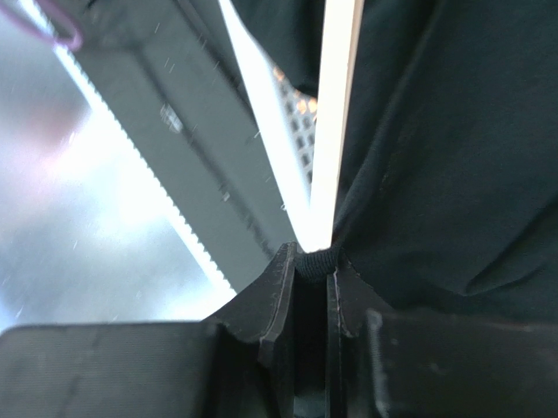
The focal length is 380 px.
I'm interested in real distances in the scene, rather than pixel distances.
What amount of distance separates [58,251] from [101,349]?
47.0 cm

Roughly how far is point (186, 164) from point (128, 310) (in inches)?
7.43

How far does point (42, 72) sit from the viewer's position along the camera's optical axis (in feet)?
1.265

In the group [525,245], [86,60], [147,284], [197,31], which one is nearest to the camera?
[525,245]

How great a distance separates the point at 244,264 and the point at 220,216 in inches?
1.99

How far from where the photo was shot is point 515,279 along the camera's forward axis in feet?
0.816

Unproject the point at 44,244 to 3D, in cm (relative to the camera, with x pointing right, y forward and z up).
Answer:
(-26.6, 44.7, -4.1)

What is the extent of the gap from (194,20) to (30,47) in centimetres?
18.2

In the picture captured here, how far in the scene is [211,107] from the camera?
0.332 m

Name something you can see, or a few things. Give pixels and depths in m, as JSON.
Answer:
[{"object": "black hem", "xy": [319, 259], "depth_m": 0.116}]

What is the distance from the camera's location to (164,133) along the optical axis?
0.352 metres

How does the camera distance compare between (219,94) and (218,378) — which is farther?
(219,94)

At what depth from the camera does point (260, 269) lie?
353 millimetres

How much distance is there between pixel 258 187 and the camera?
335 millimetres

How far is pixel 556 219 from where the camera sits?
0.236 m

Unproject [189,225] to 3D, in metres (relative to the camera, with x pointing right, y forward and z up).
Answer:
(-0.085, 0.368, -0.016)

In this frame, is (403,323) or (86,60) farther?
(86,60)

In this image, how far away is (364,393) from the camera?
3.5cm
